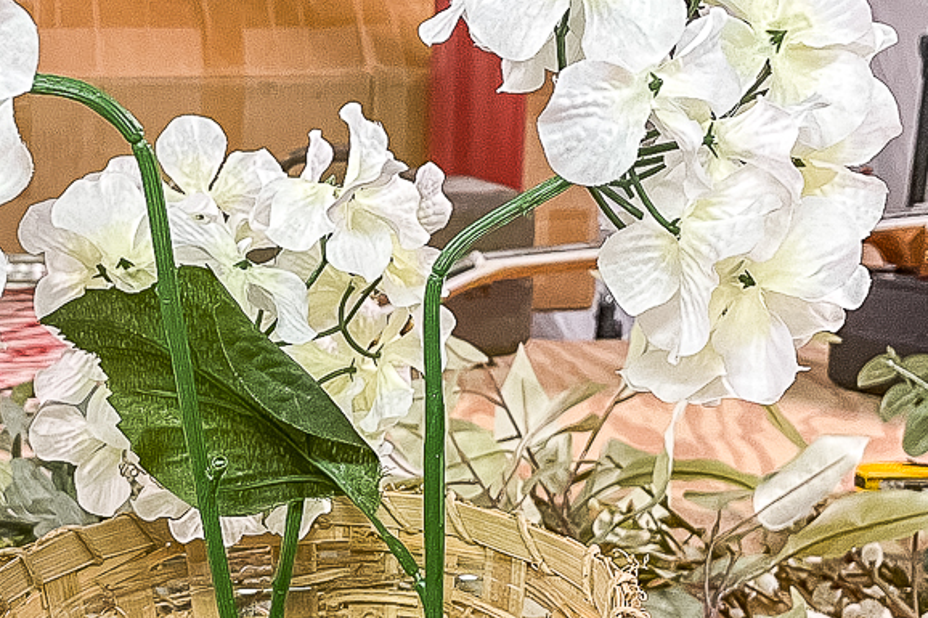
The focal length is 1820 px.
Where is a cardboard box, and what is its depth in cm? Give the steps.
Position in the image: (222, 71)
Edges: (16, 103), (424, 45)
Apparent span = sqrt((424 - 16)**2 + (103 - 45)**2) = 412 px
Real span ~ 39.3 cm
Distance = focal length * real span / apparent span = 1820 * 39.3 / 412 = 173.6 cm
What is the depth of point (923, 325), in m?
1.07
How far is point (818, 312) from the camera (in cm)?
59.7
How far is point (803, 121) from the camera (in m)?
0.58
